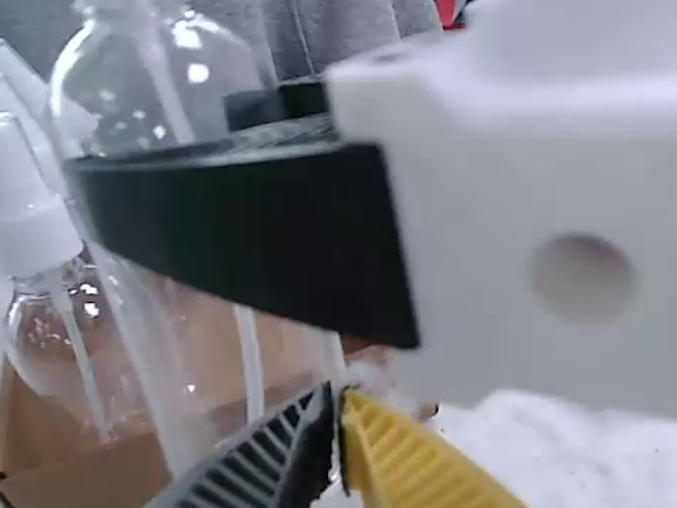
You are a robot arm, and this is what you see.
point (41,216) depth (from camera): 181 millimetres
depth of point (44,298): 195 millimetres
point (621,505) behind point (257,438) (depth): 106 millimetres
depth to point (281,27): 500 millimetres
